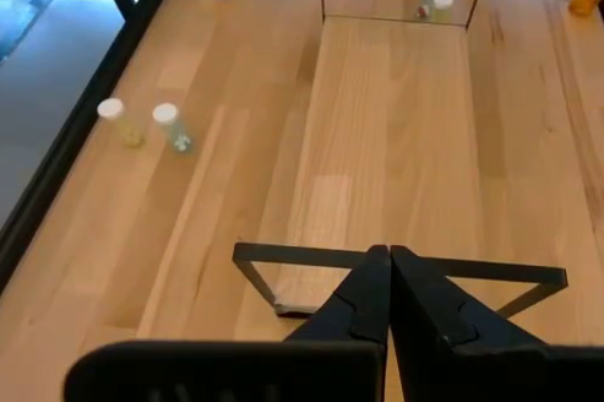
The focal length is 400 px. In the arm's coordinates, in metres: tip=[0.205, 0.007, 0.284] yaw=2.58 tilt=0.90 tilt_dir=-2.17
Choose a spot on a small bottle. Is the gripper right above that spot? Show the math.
Small bottle: at (167, 112)
Going straight down, the gripper lands at: (351, 388)
Offset right in the image: about -0.207 m
Offset up in the image: about 0.268 m
Image right, in the arm's axes = (cos(yaw), sin(yaw)) = (cos(2.58), sin(2.58)) = (-0.846, 0.533)
Image up, in the arm's axes = (-sin(yaw), cos(yaw)) = (-0.533, -0.846)
Move = offset right * image right + offset up * image up = -0.207 * (-0.846, 0.533) + 0.268 * (-0.533, -0.846) = (0.032, -0.337) m
Target = tip + move = (0.205, 0.007) + (0.032, -0.337) = (0.237, -0.330) m
Distance to move = sqrt(0.032^2 + (-0.337)^2) = 0.339 m
Lined up (within 0.02 m)? 0.339 >= 0.02, so no
